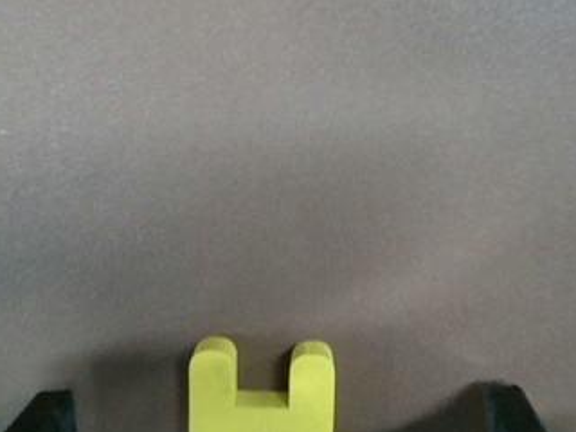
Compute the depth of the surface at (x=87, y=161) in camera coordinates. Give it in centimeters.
~14.6 cm

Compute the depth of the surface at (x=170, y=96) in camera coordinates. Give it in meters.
~0.141 m

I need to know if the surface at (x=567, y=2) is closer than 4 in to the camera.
no

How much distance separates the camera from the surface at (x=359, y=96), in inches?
~5.4 in

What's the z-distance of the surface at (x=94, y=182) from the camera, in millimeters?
~147 mm

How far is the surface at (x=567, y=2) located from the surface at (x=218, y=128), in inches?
~2.9 in

